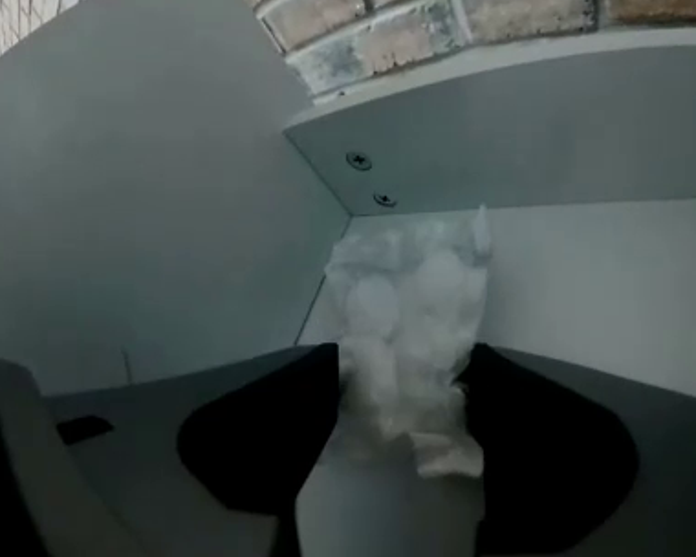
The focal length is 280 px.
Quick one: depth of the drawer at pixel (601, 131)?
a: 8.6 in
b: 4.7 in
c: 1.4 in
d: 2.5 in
d
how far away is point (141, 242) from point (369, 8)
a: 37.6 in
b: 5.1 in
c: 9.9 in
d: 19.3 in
c
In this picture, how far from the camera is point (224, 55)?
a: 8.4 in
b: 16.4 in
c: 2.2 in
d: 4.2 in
d
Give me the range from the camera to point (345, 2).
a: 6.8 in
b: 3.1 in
a
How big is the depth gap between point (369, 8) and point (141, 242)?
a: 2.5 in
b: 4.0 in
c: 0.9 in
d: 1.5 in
a
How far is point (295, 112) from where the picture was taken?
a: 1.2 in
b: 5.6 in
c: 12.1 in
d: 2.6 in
b
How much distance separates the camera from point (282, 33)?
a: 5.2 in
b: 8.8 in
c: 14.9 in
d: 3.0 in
b
